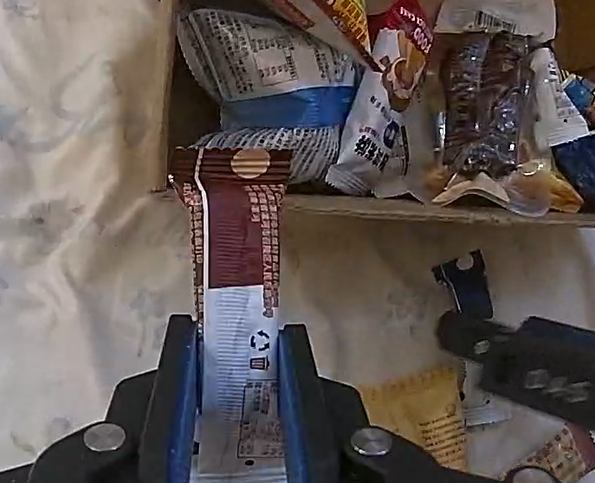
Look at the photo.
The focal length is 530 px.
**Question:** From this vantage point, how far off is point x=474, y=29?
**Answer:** The camera sees point x=474, y=29 at a depth of 0.265 m.

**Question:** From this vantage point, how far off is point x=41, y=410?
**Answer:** The camera sees point x=41, y=410 at a depth of 0.201 m.

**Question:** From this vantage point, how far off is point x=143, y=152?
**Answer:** The camera sees point x=143, y=152 at a depth of 0.252 m.

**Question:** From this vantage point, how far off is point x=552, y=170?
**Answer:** The camera sees point x=552, y=170 at a depth of 0.255 m.

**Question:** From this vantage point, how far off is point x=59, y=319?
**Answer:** The camera sees point x=59, y=319 at a depth of 0.216 m.

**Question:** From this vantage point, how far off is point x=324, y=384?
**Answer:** The camera sees point x=324, y=384 at a depth of 0.101 m.

